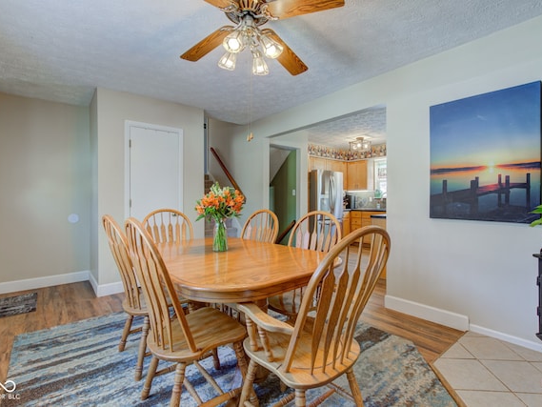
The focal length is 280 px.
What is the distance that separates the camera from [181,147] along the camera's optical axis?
3.82 meters

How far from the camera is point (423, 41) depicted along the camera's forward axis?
2150 millimetres

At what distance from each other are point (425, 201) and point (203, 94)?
273 centimetres

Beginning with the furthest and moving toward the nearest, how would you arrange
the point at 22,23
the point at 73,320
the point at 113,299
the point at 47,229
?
the point at 47,229
the point at 113,299
the point at 73,320
the point at 22,23

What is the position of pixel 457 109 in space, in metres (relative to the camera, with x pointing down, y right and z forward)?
(-0.78, 1.55, 2.23)

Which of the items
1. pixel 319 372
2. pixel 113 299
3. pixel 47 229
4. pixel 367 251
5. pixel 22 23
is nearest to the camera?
pixel 319 372

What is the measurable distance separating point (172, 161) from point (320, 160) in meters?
3.70

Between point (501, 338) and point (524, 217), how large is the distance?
937 mm

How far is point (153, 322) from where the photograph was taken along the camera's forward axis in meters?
1.27

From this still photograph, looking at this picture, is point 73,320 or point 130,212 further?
point 130,212

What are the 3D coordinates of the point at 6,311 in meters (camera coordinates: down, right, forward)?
(1.06, -2.61, 2.83)

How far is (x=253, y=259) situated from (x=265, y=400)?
29.6 inches

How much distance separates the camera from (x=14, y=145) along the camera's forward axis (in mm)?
3506

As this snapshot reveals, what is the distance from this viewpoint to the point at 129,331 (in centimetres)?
199

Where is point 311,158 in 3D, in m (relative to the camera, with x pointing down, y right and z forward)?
(-1.02, 0.95, 6.27)

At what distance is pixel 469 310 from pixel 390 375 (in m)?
1.05

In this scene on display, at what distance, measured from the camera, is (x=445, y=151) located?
2310 millimetres

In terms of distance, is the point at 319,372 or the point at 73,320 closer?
the point at 319,372

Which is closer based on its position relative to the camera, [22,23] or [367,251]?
[22,23]

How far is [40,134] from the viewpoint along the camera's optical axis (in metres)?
3.65

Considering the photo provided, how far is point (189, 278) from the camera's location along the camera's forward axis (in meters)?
1.28

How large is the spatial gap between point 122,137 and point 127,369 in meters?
2.57

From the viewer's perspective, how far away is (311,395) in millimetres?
1538
